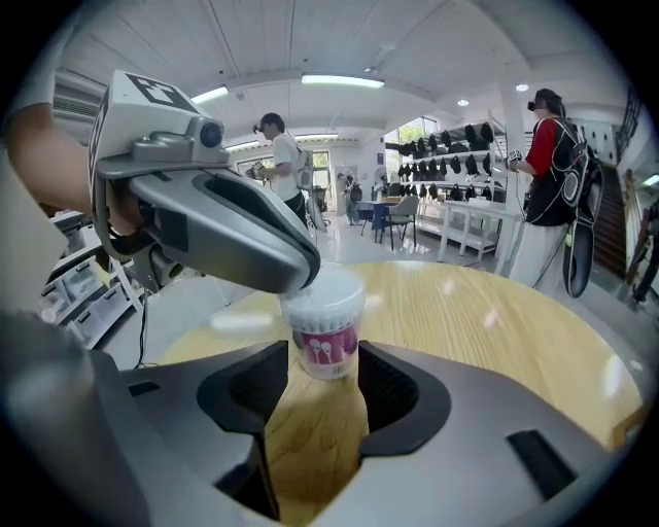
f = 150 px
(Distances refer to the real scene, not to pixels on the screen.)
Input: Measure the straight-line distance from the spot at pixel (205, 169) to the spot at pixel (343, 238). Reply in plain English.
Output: roughly 295.9 centimeters
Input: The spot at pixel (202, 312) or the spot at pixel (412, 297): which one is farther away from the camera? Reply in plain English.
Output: The spot at pixel (202, 312).
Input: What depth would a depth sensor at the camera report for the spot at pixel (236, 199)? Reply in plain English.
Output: It's roughly 8.6 centimeters from the lens.
